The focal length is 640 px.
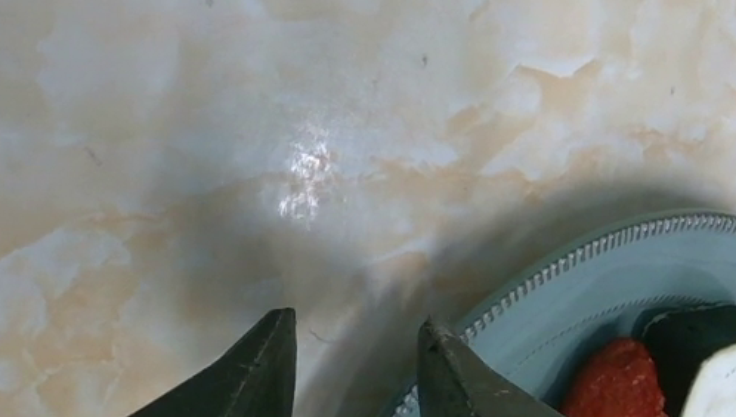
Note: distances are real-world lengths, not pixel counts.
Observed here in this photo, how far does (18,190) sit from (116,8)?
0.039 meters

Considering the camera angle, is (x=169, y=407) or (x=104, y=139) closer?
(x=169, y=407)

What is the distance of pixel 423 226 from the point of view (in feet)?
0.538

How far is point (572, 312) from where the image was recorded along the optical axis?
0.181 meters

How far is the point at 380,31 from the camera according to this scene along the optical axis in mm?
146

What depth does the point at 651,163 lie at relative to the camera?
19.5 centimetres

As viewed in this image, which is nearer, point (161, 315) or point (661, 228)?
point (161, 315)

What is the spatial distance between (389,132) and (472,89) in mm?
25

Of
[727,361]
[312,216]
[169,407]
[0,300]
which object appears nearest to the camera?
[169,407]

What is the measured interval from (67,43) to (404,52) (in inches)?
2.82

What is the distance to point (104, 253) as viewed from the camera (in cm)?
13.0

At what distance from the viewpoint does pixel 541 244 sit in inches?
7.23

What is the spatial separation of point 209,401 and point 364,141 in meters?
0.078

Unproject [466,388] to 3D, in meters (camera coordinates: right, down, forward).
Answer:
(0.015, 0.027, 0.096)

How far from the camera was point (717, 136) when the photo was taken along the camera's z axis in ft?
0.676

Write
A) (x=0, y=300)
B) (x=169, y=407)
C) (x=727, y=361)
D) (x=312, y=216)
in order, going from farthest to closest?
(x=727, y=361) > (x=312, y=216) > (x=0, y=300) > (x=169, y=407)

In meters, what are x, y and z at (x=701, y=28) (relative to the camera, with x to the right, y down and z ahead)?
(0.097, -0.052, 0.191)

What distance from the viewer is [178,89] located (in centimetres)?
12.9

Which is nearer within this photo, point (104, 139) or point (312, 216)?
point (104, 139)

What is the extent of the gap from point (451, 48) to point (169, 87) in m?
0.067

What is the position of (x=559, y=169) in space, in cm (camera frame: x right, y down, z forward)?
(5.3, -1.1, 18.0)

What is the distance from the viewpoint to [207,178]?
13.6cm
